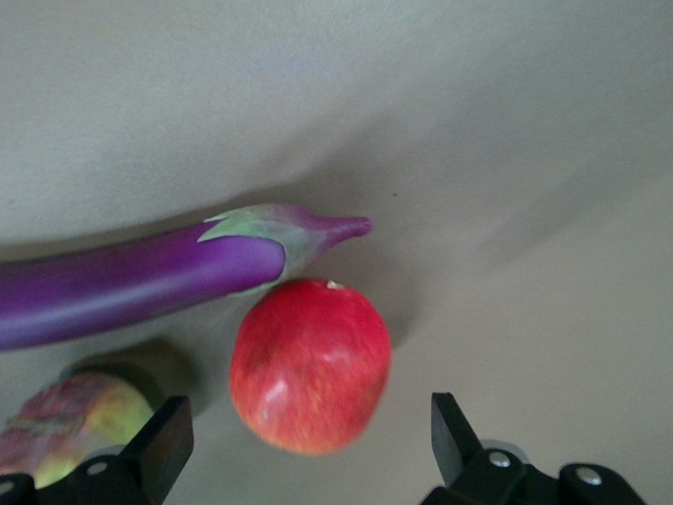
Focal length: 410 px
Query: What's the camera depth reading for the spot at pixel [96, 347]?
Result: 21.9 centimeters
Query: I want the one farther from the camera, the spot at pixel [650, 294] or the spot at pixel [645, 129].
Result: the spot at pixel [650, 294]
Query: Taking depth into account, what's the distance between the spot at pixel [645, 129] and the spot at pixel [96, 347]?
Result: 30.2 centimeters
